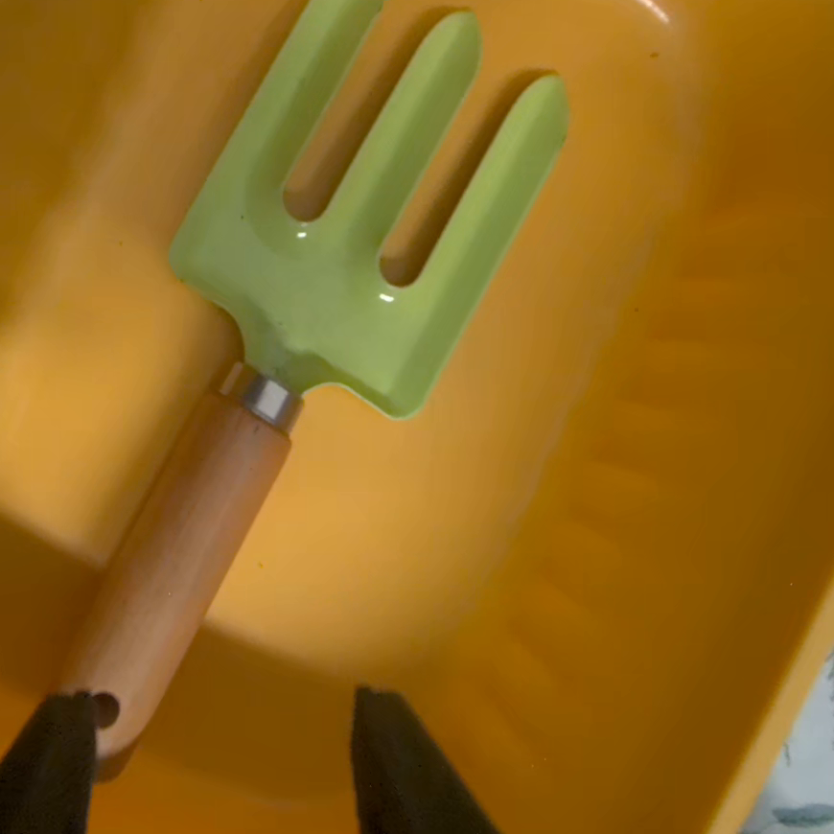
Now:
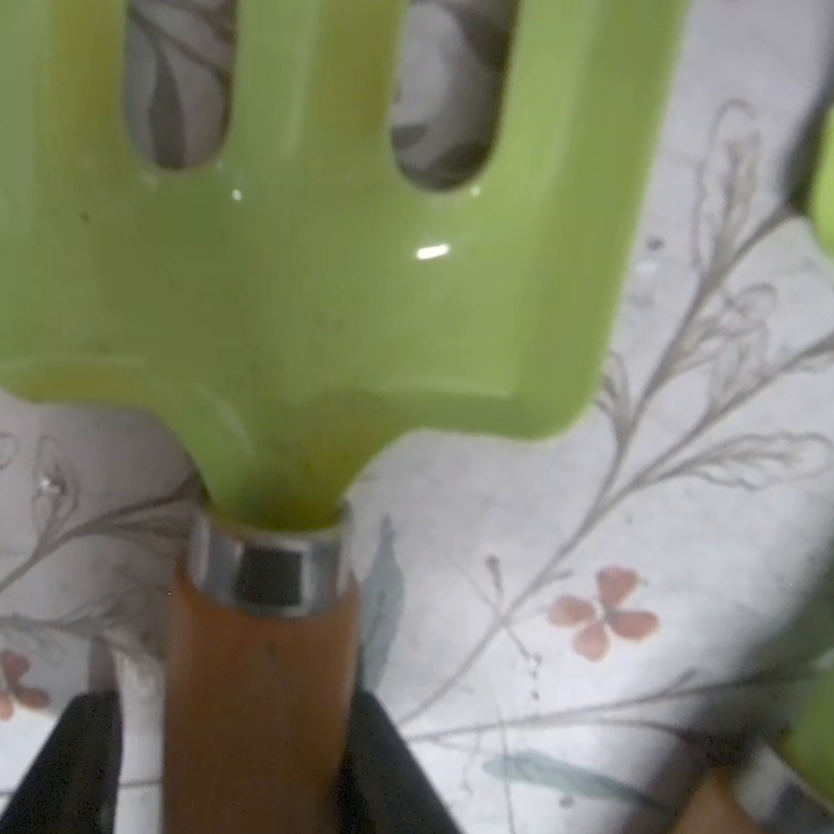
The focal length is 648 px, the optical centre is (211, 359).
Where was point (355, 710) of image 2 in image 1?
on the gripper
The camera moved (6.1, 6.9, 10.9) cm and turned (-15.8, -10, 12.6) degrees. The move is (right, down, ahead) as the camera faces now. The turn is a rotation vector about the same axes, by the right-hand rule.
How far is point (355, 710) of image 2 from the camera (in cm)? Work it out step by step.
In image 1: it moves with the camera, so can't triangulate
Estimated depth ≈ 8.8 cm
